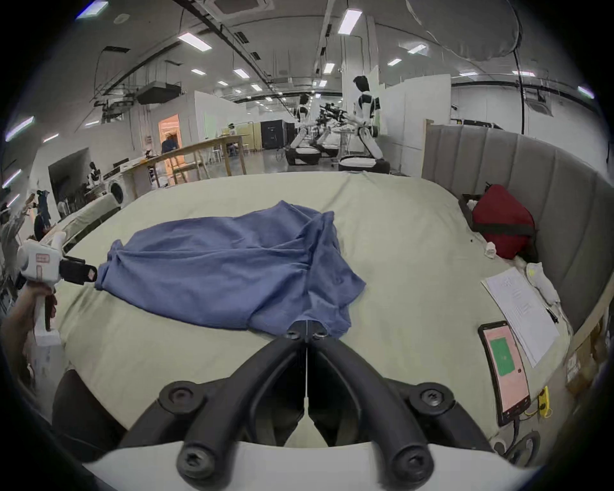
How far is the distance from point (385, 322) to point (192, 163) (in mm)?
3376

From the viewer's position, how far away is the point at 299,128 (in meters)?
3.156

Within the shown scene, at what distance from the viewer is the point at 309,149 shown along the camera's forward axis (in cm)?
336.3

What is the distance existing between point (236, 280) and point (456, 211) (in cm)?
69.6

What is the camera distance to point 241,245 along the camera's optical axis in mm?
340

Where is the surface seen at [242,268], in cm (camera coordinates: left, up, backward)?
(10.6, -3.7, -28.4)

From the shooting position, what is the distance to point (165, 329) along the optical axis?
197mm

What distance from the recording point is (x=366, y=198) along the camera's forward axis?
1.923ft

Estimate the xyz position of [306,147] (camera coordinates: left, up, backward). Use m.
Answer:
(0.020, 2.038, -3.399)

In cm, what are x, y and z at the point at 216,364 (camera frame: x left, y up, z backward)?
(10.9, -14.2, -16.9)

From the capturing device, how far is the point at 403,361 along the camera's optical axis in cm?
16.7

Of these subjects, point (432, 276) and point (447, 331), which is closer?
point (447, 331)

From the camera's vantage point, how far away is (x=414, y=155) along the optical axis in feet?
7.544

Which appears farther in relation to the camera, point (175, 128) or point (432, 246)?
point (175, 128)

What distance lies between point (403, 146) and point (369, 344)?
3.330m

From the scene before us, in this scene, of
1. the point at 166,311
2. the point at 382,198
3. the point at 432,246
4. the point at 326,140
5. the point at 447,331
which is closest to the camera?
the point at 447,331

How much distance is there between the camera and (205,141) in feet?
4.762

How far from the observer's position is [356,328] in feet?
0.690

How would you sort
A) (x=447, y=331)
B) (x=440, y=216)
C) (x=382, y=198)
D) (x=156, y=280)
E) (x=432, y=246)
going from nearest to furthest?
(x=447, y=331) → (x=156, y=280) → (x=432, y=246) → (x=440, y=216) → (x=382, y=198)

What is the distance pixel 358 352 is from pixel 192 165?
3.367 meters

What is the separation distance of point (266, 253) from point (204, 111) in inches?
315.27

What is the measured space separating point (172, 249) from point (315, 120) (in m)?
3.699

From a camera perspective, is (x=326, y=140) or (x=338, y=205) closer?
(x=338, y=205)
